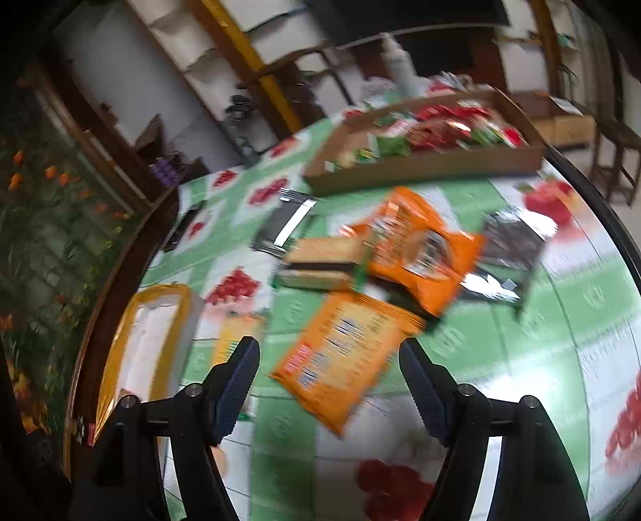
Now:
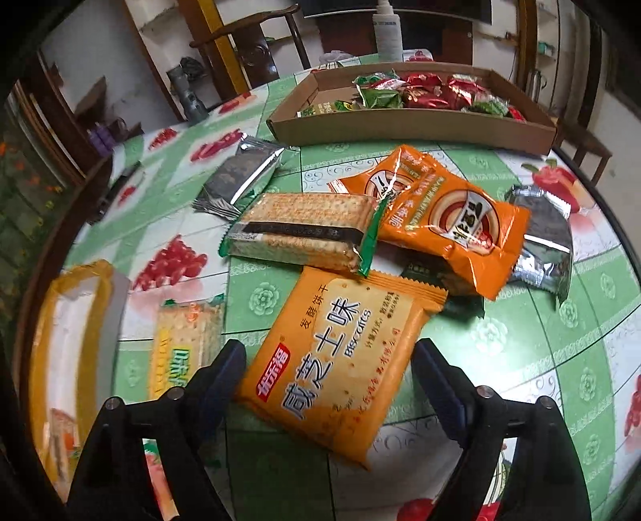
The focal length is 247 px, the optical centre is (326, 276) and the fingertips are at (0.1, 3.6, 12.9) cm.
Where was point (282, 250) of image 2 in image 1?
[307, 279]
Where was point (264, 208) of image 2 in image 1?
[299, 252]
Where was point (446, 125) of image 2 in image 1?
[440, 165]
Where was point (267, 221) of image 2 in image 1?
[299, 259]
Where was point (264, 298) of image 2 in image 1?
[296, 312]
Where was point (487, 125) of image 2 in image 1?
[478, 158]
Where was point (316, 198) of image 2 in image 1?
[331, 242]
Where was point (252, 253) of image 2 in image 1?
[290, 281]
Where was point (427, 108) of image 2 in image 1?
[426, 150]
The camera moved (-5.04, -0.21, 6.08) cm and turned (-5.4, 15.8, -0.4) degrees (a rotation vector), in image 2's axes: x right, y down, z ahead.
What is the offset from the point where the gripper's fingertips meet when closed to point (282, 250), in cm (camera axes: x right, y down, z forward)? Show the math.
Match in image 1: (307, 279)
Lens distortion: small
Corrected for the turn = (307, 279) rotated by (5.4, -15.8, 0.4) degrees = (235, 255)
Shift in x = 235 - 282 = -47 px
Pixels from centre = 235 - 326 = -91 px
Depth = (focal length * move right - pixels from centre * move ahead) / shift = (247 * (-5.04) - (-91) * 6.08) / (-47) = (-1244.88 - (-553.28)) / (-47) = -691.6 / (-47) = 14.7 cm
Right of the camera = (x - centre x) * depth / focal length = (282 - 326) * 14.7 / 247 = -2.6 cm
Down from the camera = (y - centre y) * depth / focal length = (250 - 276) * 14.7 / 247 = -1.5 cm
From the fingertips = (right, down, depth) - fingertips = (-2.6, -1.5, 14.7) - (0.1, 3.6, 12.9) = (-2.7, -5.1, 1.8) cm
Between the fingers? no
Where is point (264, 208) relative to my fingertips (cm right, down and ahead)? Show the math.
Match in image 1: (299, 252)
Lens distortion: small
Corrected for the turn = (299, 252) rotated by (5.4, -15.8, 0.4) degrees = (225, 225)
Shift in x = 225 - 264 = -39 px
Pixels from centre = 225 - 326 = -101 px
Depth = (focal length * move right - pixels from centre * move ahead) / shift = (247 * (-5.04) - (-101) * 6.08) / (-39) = (-1244.88 - (-614.08)) / (-39) = -630.8 / (-39) = 16.2 cm
Right of the camera ≈ -4.3 cm
Down from the camera ≈ -4.6 cm
From the fingertips = (right, down, depth) - fingertips = (-4.3, -4.6, 16.2) - (0.1, 3.6, 12.9) = (-4.4, -8.2, 3.3) cm
Between the fingers? no
